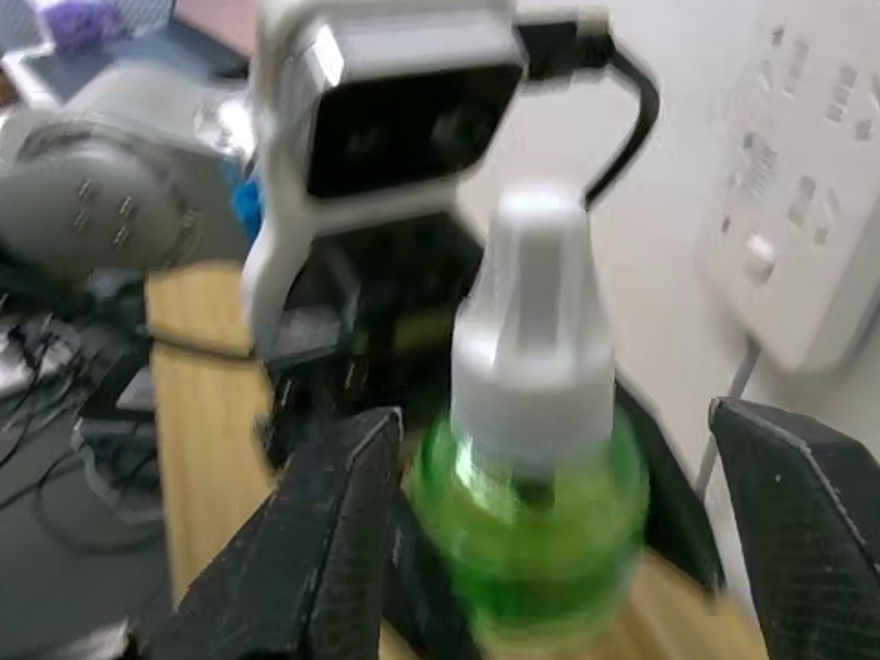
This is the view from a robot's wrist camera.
bigger irl out of the small white cap located at (x=531, y=335) and the green liquid bottle: the green liquid bottle
For the green liquid bottle versus the small white cap located at (x=531, y=335) in the camera frame, the vertical direction is down.
